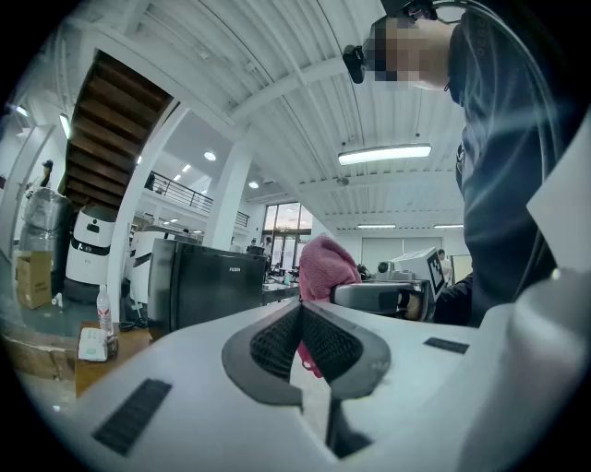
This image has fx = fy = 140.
Along the optical axis, the spot at (178, 222) lies beyond the spot at (223, 197) by 3.96 meters.
The camera is separated from the spot at (186, 283) by 0.35 meters.
For the spot at (241, 149) versus the spot at (181, 280), closer to the camera is the spot at (181, 280).
Seen from the camera, the spot at (343, 125) lies at a depth of 1.48 meters.
The range from the camera to the spot at (229, 110) is 1.28 meters.
A string stretched from the spot at (343, 125) to the spot at (229, 110) would measure 1.45 meters.
As the crow flies, the spot at (181, 280) to the spot at (223, 197) is 1.25 meters.
